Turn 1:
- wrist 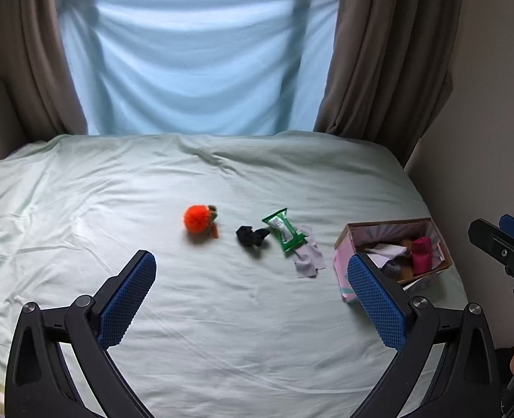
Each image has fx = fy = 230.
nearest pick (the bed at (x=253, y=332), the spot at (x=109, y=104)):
bed at (x=253, y=332)
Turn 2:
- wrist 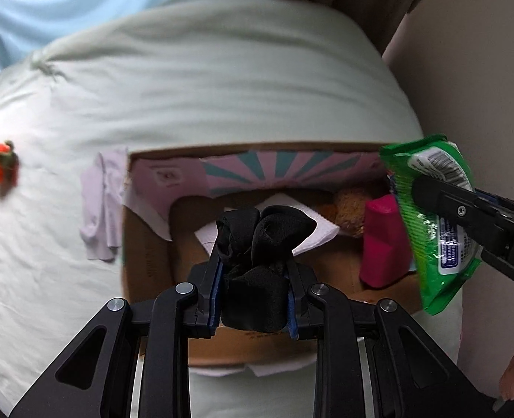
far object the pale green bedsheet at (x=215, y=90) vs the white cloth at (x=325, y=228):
pale green bedsheet
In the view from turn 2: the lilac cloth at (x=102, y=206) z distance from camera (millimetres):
243
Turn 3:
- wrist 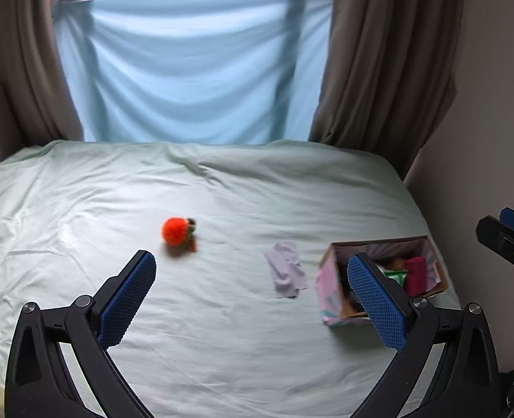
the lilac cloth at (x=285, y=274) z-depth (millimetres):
528
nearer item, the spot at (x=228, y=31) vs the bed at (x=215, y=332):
bed at (x=215, y=332)
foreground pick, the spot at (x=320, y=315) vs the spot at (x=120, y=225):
spot at (x=320, y=315)
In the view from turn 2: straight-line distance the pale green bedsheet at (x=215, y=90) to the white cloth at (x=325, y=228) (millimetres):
254
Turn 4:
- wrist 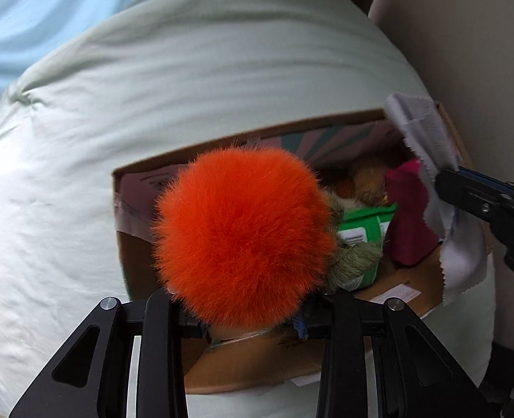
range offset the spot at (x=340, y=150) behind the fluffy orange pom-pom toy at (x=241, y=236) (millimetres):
138
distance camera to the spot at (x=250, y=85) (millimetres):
272
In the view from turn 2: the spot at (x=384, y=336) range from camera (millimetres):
53
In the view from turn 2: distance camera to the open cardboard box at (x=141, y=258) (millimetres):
173
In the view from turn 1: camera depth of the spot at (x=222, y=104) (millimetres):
975
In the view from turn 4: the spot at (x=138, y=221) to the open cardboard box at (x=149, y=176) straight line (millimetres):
36
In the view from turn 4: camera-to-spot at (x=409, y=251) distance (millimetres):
189
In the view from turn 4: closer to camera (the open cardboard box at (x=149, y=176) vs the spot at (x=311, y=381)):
spot at (x=311, y=381)
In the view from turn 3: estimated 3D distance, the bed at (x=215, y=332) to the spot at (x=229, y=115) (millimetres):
882
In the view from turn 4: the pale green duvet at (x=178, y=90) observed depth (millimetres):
269
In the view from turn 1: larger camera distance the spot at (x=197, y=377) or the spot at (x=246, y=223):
spot at (x=246, y=223)
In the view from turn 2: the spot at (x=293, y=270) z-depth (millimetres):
92
